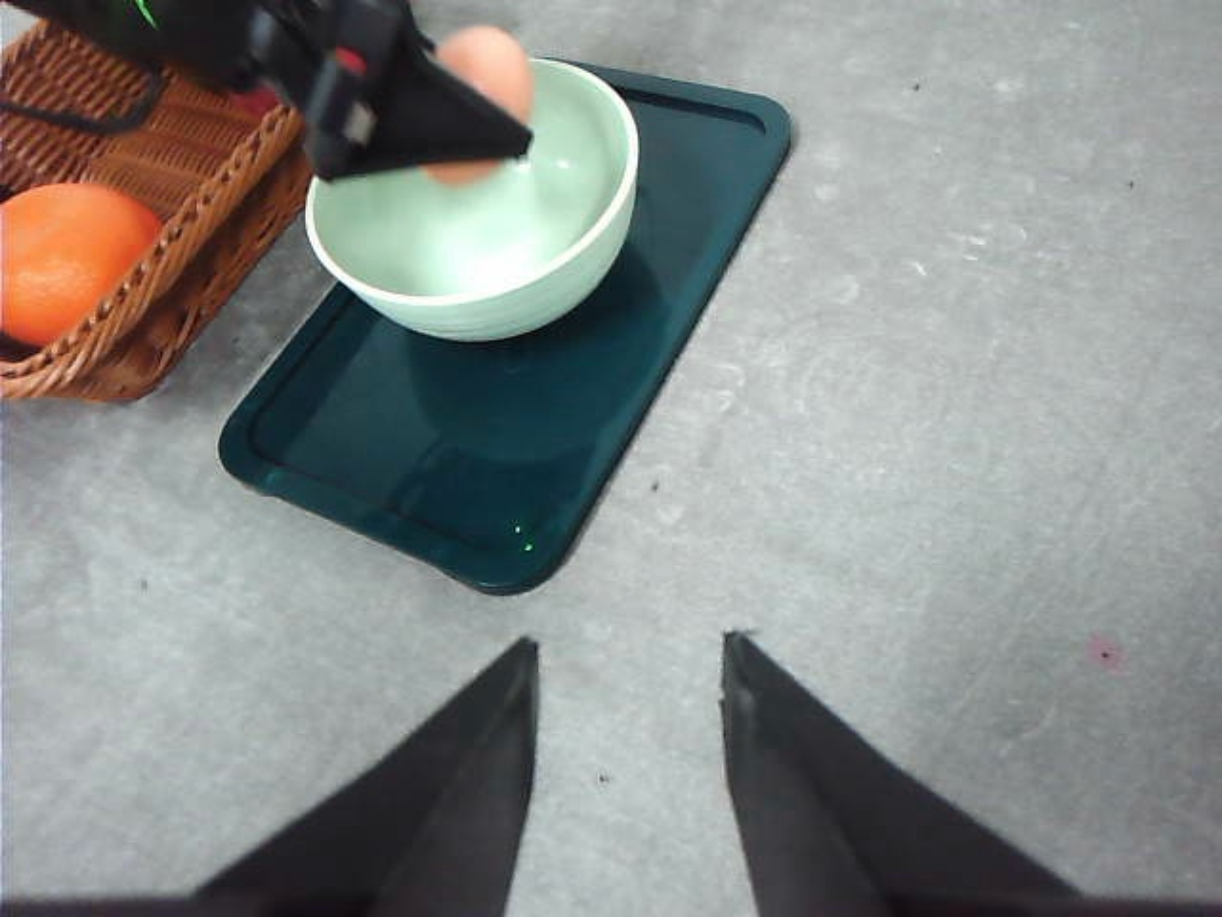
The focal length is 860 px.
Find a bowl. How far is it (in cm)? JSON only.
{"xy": [485, 258], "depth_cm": 38.4}
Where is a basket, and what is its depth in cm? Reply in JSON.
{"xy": [222, 172], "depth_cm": 36.1}
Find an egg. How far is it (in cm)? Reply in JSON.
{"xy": [482, 56], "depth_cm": 30.5}
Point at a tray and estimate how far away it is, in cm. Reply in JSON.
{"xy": [468, 457], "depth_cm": 34.2}
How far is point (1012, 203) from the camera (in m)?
0.367
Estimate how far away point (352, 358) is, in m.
0.377
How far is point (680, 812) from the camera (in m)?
0.269
